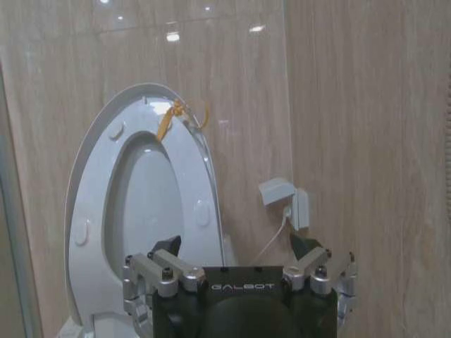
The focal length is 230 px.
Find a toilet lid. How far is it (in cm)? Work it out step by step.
Location: (139, 191)
Edge pixels: (65, 211), (215, 192)
Size in the image = √((215 − 65)² + (211 − 192)²) = 151 px
True size ≈ 37.9 cm
Distance = focal length × true size ÷ size in the image = 230 × 37.9 ÷ 151 = 57.7 cm
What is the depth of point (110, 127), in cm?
61.1
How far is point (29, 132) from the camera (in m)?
0.859
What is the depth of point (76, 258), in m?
0.543
